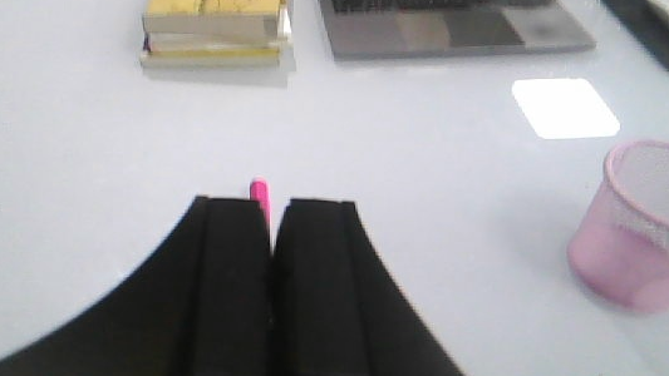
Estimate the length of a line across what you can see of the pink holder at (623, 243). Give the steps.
Physical size: about 11.4 cm
Opposite edges: (621, 146), (621, 305)
Size in pixels = 305 - 146 = 159 px
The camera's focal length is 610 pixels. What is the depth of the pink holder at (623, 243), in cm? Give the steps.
Depth = focal length * physical size / size in pixels = 610 * 11.4 / 159 = 43.7 cm
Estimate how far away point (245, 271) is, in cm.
9.3
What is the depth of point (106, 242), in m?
0.493
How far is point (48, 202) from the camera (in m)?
0.525
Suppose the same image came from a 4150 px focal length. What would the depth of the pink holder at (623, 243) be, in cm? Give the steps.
Depth = focal length * physical size / size in pixels = 4150 * 11.4 / 159 = 297.5 cm
